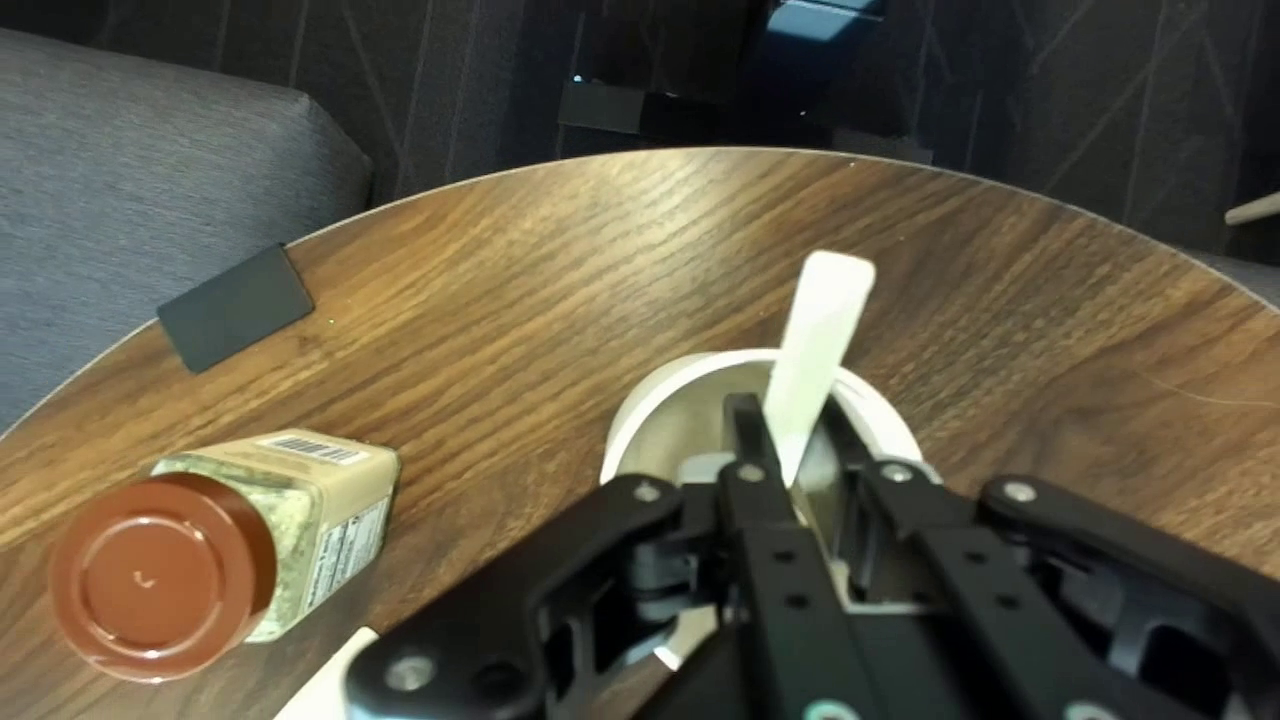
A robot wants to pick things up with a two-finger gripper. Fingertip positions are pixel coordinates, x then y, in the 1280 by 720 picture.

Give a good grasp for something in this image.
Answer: [[197, 692], [264, 400]]

